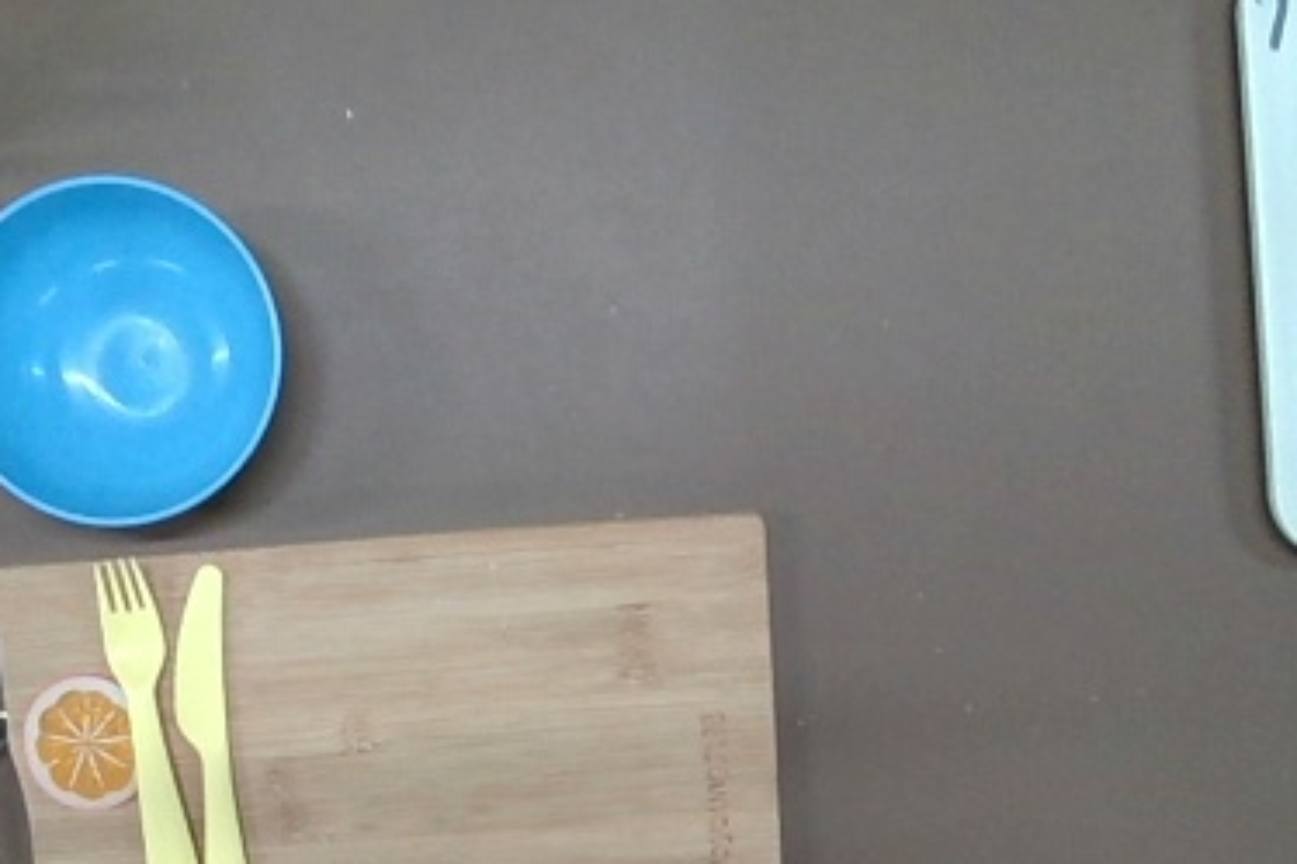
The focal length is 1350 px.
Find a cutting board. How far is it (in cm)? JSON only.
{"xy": [508, 733], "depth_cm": 57.4}
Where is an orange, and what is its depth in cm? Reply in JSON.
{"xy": [74, 726], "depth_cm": 57.1}
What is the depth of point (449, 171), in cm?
56.3
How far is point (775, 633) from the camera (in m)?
0.58
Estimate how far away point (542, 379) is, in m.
0.57
